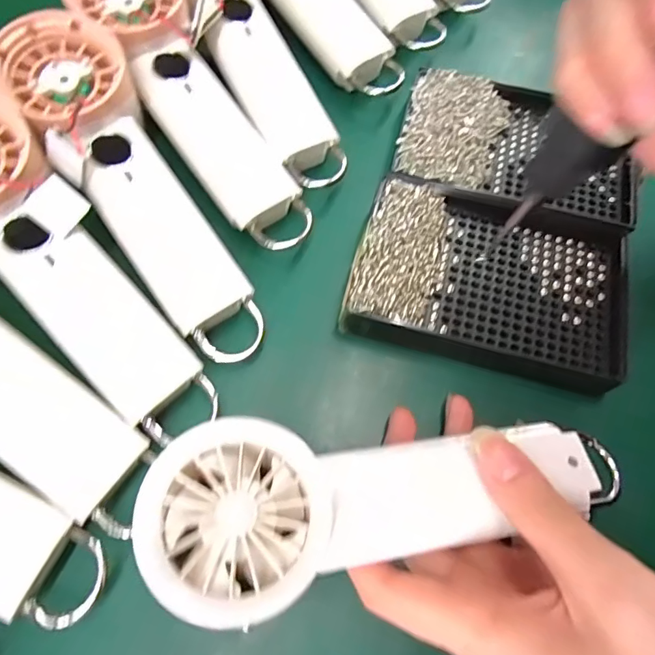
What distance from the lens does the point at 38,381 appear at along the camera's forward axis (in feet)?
0.656

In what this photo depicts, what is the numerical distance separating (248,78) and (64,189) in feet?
0.410

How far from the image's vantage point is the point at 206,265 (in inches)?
9.29

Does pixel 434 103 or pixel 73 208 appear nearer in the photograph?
pixel 73 208

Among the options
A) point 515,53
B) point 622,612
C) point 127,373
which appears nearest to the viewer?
point 622,612

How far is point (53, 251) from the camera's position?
0.699 ft

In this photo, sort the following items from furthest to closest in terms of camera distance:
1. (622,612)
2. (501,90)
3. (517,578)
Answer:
(501,90), (517,578), (622,612)

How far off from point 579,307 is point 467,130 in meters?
0.117

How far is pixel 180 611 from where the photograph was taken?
0.136 metres

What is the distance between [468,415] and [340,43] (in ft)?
0.789

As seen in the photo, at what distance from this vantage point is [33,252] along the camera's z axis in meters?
0.210

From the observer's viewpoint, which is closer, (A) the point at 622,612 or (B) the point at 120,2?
(A) the point at 622,612

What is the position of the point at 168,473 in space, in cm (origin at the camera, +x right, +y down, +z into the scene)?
(-5.3, 4.9, 15.7)

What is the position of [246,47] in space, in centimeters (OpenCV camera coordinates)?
(-4.7, -16.2, 27.6)

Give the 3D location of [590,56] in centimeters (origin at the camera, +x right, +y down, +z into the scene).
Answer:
(7.6, -7.8, 14.0)

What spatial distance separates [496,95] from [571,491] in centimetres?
23.2

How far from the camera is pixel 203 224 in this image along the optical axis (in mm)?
240

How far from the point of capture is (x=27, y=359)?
0.201m

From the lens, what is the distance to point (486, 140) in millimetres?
282

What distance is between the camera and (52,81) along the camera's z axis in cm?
23.5

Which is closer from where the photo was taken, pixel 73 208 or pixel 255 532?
pixel 255 532

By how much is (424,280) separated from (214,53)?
0.182 metres

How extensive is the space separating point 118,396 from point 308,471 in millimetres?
99
